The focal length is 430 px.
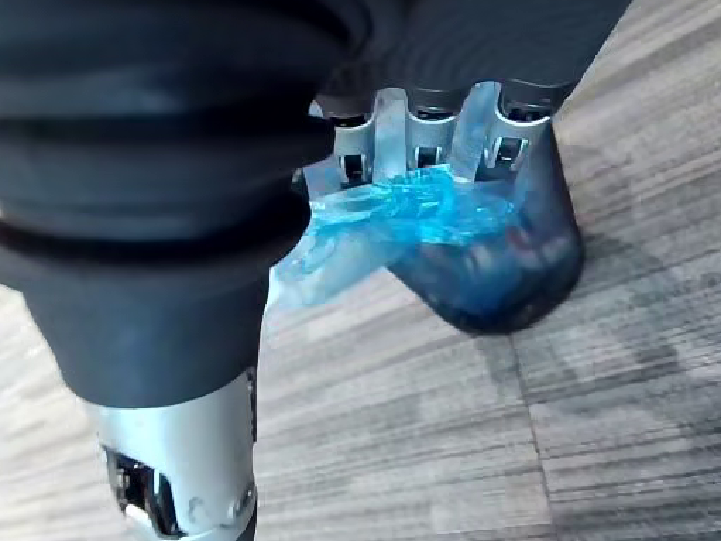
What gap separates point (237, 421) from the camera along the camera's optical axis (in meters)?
0.07

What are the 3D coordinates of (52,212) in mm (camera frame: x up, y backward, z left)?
(6, -42, 30)

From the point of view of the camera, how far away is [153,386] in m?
0.06

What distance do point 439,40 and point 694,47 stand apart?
614 millimetres

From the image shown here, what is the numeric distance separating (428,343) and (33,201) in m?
0.46

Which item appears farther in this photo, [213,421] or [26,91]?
[213,421]

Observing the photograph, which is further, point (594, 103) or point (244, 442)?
point (594, 103)

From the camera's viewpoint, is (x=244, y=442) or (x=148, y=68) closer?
(x=148, y=68)

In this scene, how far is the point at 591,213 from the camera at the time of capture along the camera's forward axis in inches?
17.85

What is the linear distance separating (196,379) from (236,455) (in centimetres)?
2.1

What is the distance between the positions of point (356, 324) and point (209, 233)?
0.52 m

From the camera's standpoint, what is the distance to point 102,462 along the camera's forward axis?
2.457ft

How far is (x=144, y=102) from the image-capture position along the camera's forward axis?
0.127 feet

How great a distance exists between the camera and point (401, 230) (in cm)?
16.0

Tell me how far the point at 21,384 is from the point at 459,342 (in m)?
1.18

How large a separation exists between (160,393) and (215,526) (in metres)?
0.03

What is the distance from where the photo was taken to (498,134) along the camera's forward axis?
0.13 m

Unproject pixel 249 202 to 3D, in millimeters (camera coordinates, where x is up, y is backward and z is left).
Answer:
(8, -50, 13)

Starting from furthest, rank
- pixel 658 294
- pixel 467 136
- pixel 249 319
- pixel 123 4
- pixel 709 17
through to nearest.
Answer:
1. pixel 709 17
2. pixel 658 294
3. pixel 467 136
4. pixel 249 319
5. pixel 123 4

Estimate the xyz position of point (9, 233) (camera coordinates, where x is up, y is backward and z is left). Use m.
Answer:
(0.004, -0.045, 0.037)

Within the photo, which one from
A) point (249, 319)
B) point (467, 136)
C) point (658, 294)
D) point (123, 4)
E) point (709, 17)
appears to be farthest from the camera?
point (709, 17)

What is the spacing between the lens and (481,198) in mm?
145

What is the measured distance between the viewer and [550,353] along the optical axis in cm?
39.5
